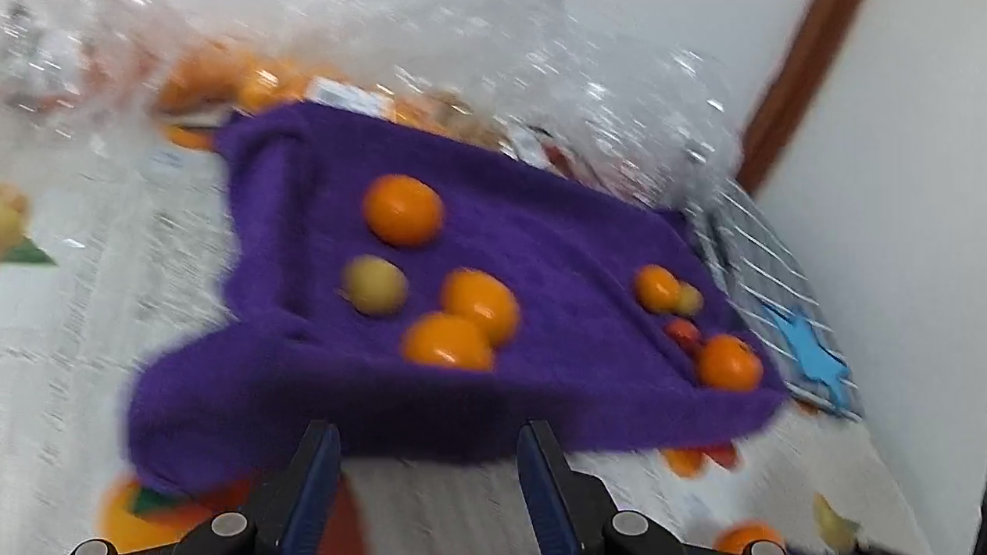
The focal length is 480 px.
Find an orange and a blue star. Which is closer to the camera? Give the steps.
Orange: at (404, 209), depth ≈ 24.0 cm
Blue star: at (817, 361), depth ≈ 37.3 cm
Comparison: 24.0 < 37.3
Answer: orange
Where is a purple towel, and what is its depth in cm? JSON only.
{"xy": [222, 407], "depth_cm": 12.6}
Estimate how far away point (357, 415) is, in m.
0.149
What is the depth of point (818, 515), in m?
0.237
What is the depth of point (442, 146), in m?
0.313
